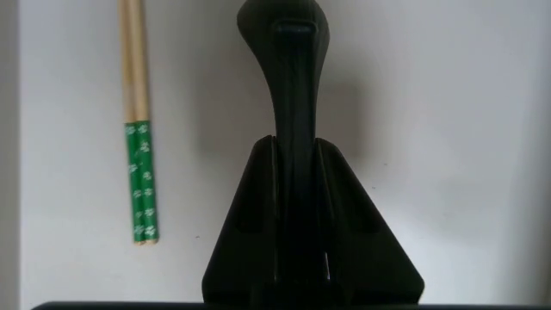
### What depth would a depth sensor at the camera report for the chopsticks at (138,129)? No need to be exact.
18 centimetres

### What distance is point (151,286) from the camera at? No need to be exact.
20 centimetres

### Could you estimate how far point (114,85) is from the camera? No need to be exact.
18 centimetres

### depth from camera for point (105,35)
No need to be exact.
18 centimetres

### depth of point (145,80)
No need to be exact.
18 centimetres

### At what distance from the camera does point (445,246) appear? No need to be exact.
19 centimetres

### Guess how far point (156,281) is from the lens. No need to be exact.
20 centimetres

